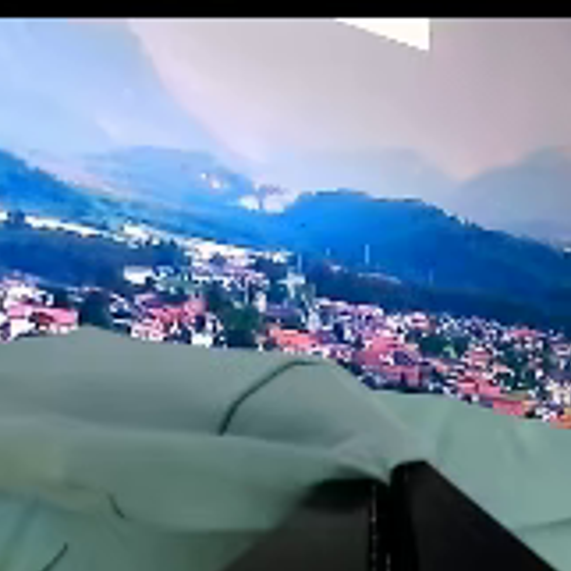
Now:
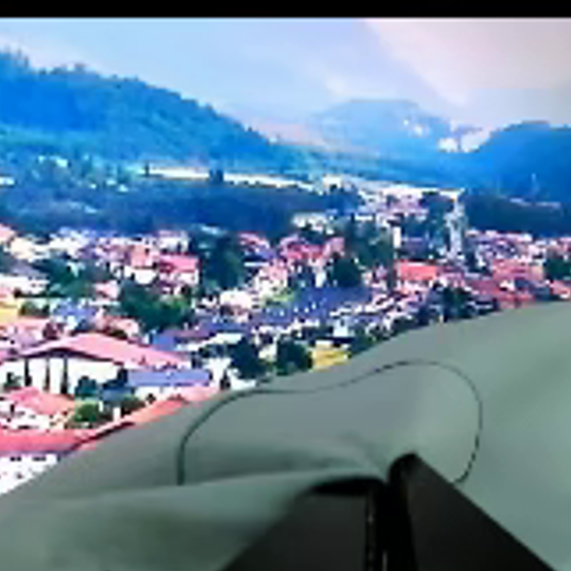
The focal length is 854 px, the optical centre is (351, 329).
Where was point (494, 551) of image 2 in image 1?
on the gripper
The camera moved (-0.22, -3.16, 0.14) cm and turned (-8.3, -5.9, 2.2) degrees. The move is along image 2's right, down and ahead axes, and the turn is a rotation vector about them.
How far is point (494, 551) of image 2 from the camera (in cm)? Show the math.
In image 1: it moves with the camera, so can't triangulate
Depth: about 12.7 cm
